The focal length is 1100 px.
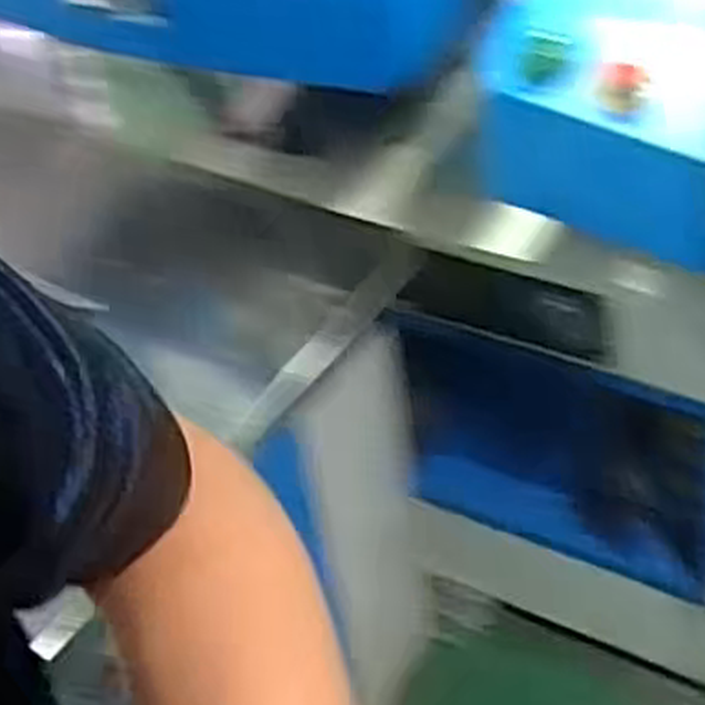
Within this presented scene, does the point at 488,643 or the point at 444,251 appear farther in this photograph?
the point at 488,643

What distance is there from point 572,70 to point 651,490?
575 millimetres

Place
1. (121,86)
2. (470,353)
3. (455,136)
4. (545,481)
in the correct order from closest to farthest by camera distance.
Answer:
(455,136) < (470,353) < (545,481) < (121,86)

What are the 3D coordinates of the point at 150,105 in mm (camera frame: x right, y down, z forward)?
(-307, -377, 1678)

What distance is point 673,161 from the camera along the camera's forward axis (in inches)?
30.57

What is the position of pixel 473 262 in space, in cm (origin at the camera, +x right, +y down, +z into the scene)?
(12.2, -9.1, 110.2)

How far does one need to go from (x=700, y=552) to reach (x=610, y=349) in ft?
0.999

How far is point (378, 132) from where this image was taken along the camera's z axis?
3.710ft

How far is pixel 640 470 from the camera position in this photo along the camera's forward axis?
47.42 inches

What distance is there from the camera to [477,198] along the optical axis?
3.627 ft

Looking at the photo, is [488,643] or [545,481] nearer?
[545,481]

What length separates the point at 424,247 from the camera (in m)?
1.120

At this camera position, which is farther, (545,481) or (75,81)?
(75,81)

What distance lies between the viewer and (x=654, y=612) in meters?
1.370

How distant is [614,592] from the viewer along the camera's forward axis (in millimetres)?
1409

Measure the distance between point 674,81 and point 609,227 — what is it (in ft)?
0.424

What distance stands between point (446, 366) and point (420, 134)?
0.894 ft

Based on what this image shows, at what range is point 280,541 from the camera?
34.9 centimetres

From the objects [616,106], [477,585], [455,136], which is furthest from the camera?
[477,585]

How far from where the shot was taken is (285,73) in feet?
2.876

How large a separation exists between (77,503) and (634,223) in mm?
637

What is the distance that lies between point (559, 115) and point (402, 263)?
369 millimetres

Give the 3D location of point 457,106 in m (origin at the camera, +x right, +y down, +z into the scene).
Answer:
(0.100, -0.234, 1.035)
